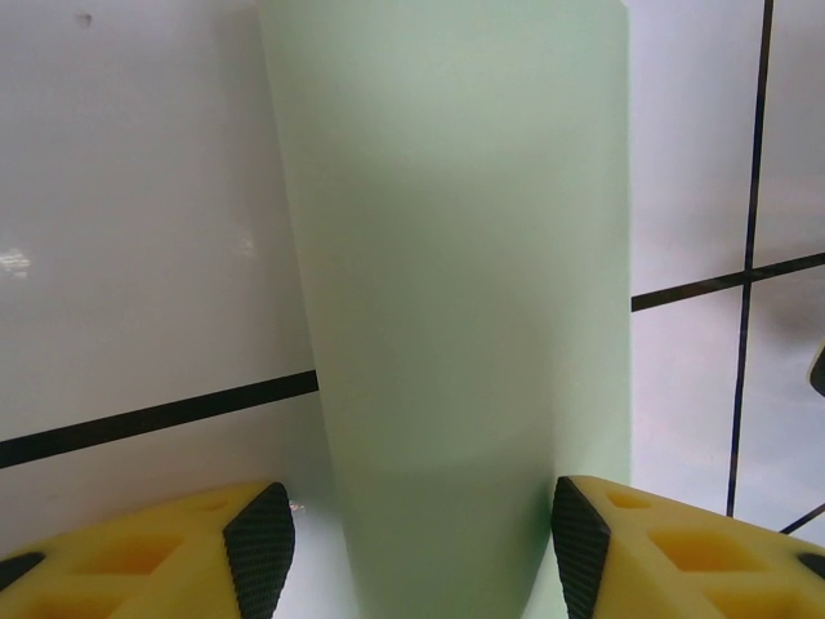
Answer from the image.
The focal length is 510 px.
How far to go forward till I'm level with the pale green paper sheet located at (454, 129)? 2.5 centimeters.
